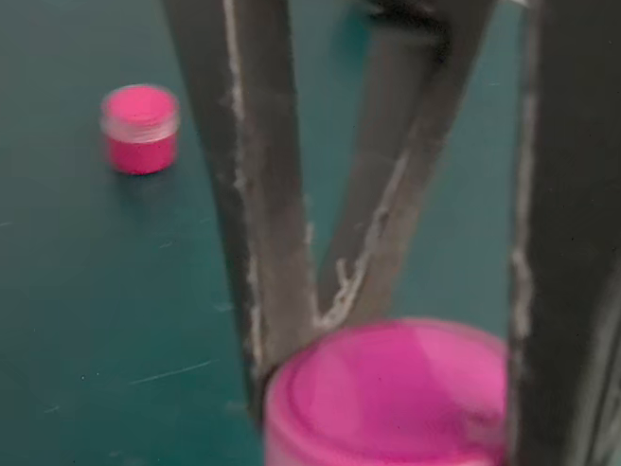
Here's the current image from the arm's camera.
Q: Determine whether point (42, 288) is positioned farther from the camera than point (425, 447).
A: yes
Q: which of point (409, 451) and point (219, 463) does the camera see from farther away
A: point (219, 463)
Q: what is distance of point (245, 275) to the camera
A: 89 millimeters
